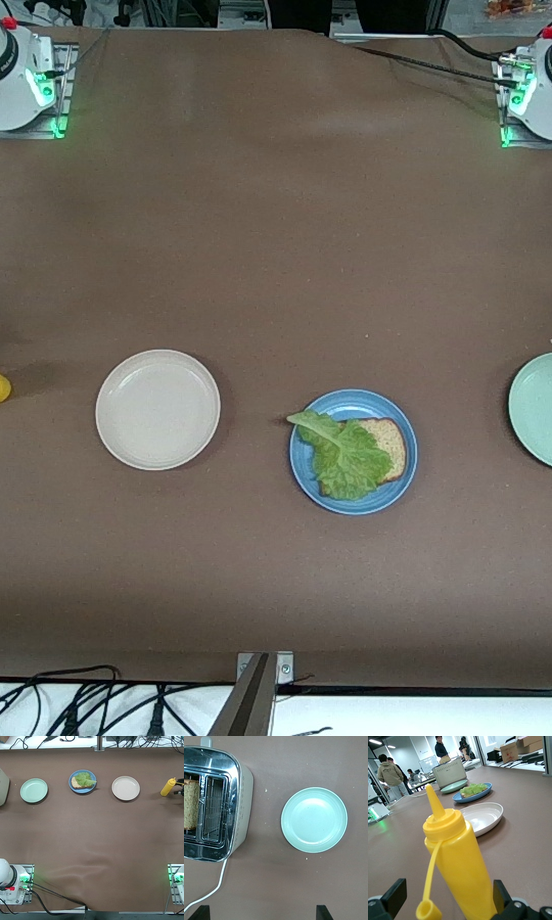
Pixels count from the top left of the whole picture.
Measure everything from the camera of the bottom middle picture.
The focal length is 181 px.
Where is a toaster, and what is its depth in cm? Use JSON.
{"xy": [238, 796], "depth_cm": 38.6}
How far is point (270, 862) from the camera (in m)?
0.603
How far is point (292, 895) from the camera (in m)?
0.626
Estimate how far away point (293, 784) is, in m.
0.545
